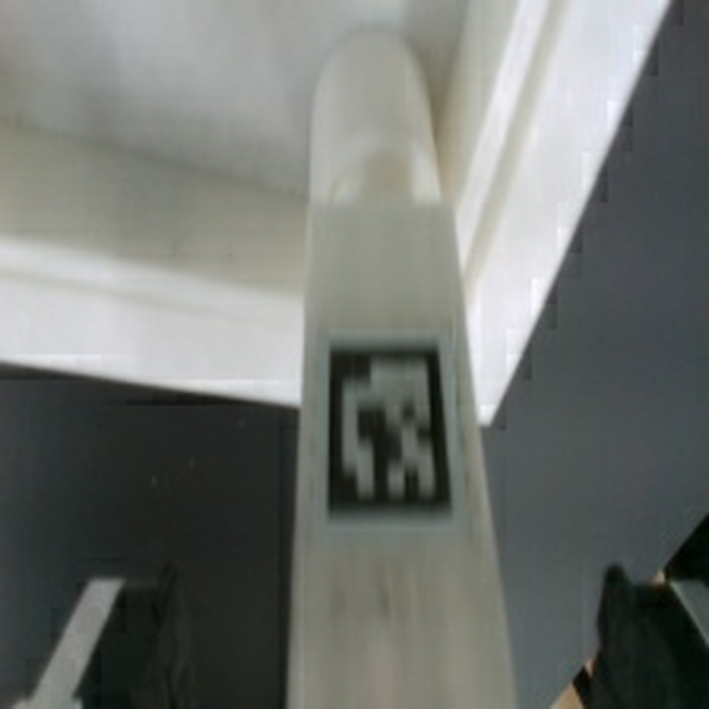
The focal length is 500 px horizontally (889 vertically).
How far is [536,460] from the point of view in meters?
0.226

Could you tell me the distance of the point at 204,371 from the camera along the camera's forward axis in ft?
0.477

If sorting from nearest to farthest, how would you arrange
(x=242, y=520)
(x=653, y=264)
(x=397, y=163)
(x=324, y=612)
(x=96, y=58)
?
(x=324, y=612) < (x=397, y=163) < (x=96, y=58) < (x=653, y=264) < (x=242, y=520)

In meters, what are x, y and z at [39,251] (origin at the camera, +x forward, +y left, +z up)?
(0.126, 0.081, 0.014)

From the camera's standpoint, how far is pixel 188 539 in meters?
0.240

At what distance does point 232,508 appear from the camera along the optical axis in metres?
0.231

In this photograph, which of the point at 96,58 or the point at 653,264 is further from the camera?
the point at 653,264

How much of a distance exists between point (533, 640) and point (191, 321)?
258 millimetres

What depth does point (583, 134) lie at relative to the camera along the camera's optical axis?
116 millimetres

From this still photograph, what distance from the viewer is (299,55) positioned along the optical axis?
0.133m

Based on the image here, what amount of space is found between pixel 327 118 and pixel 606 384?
0.142m

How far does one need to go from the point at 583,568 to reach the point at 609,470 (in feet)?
0.182

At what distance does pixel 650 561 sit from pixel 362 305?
0.254 metres

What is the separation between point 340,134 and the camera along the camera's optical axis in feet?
0.377

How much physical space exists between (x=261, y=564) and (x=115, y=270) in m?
0.146

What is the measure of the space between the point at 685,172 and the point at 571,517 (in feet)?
0.395

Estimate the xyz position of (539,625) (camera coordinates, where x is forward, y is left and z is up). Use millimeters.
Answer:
(304, -109, -94)

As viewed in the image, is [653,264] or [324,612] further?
[653,264]

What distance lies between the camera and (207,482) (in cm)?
22.0

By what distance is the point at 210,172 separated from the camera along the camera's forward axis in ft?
0.479

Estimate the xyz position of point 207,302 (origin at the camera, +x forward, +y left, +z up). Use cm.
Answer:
(13.5, 4.1, 0.7)

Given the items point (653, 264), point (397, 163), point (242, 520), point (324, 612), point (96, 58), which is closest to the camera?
point (324, 612)

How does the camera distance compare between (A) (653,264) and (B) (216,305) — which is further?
(A) (653,264)
